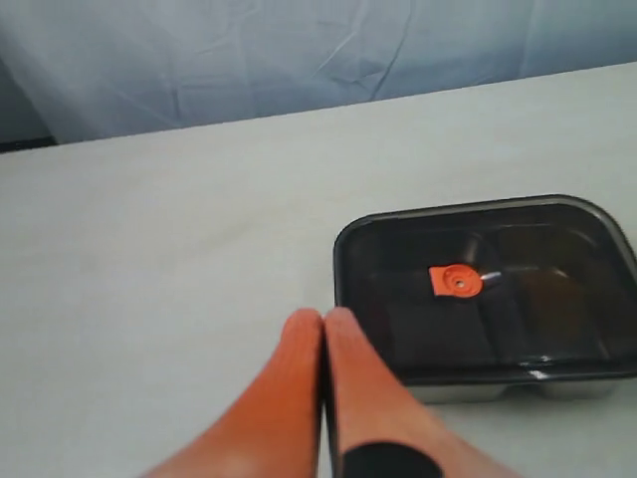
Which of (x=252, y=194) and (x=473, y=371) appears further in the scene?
(x=252, y=194)

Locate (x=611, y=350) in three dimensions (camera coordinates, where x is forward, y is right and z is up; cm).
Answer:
(38.0, 22.6, -10.2)

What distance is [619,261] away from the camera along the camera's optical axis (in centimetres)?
37.6

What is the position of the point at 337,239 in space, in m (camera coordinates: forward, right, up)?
(0.409, 0.017, -0.019)

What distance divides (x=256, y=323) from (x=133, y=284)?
5.12 inches

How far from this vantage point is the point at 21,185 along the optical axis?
58.3cm

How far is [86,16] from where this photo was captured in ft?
1.949

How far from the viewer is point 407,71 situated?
2.312 feet

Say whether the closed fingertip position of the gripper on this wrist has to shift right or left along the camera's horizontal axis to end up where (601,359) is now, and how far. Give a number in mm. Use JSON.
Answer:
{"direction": "right", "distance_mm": 186}

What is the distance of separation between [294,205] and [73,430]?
283mm

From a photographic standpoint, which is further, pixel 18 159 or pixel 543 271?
pixel 18 159

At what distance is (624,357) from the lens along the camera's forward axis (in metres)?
0.362

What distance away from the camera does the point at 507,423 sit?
35.7 cm

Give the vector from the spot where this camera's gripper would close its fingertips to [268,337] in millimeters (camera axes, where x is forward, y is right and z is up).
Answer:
(299, -43, -71)

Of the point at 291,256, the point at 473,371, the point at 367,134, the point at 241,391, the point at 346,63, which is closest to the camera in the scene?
the point at 473,371

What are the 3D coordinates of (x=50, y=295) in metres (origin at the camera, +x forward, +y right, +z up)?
(0.465, -0.251, -0.074)

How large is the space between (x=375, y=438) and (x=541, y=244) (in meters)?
0.418

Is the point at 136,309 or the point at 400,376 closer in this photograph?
the point at 400,376

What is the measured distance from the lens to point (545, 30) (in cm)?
68.7

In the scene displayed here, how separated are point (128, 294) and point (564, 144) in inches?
19.85

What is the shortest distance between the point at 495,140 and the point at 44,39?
56.4cm

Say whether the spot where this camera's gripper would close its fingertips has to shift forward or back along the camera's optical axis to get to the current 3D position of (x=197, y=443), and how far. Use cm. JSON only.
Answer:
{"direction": "back", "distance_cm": 5.4}

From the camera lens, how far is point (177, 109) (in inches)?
27.85

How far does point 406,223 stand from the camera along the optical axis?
0.420m

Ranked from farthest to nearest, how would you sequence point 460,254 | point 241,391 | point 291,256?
1. point 291,256
2. point 460,254
3. point 241,391

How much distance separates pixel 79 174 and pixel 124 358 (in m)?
0.273

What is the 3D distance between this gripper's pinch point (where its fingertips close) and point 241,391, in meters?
0.293
